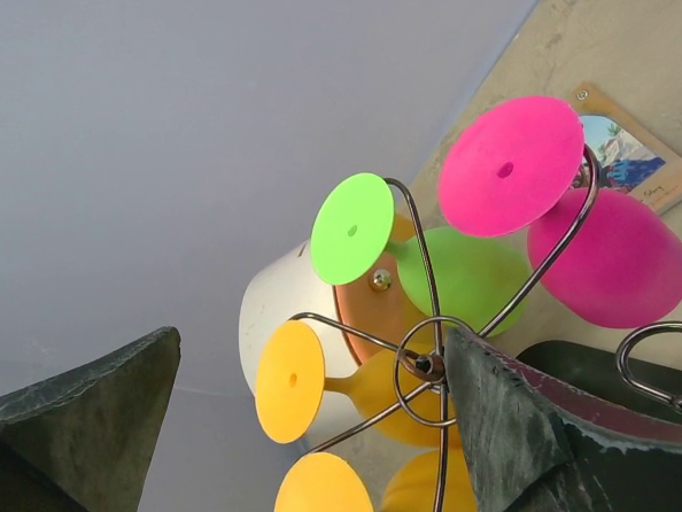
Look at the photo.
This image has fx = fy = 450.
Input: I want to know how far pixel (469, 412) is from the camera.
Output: 4.9 inches.
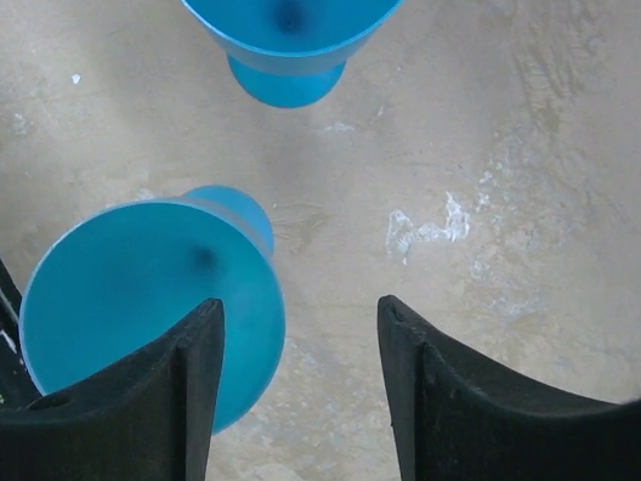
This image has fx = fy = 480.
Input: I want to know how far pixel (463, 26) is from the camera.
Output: 12.0 inches.
